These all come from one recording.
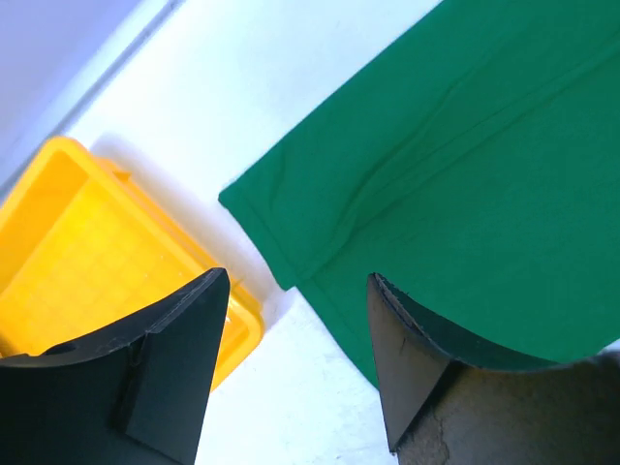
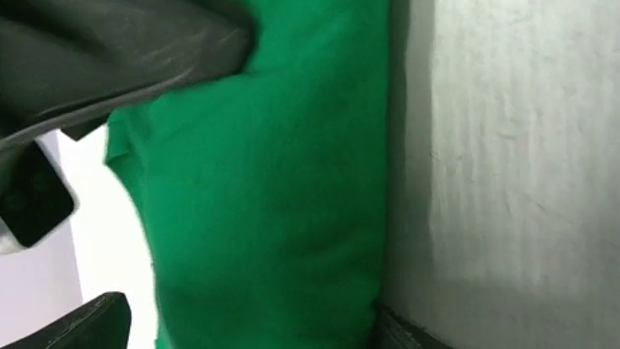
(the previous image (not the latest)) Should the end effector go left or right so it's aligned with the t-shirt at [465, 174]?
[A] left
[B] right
B
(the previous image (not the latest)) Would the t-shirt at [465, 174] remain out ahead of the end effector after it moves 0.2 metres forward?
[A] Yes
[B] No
B
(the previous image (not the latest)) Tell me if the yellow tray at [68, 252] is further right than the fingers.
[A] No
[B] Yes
A
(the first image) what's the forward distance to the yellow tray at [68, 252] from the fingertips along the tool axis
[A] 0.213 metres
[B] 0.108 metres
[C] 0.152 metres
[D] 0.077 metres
C
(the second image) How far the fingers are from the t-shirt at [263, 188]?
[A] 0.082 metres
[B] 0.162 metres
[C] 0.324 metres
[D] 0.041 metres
D
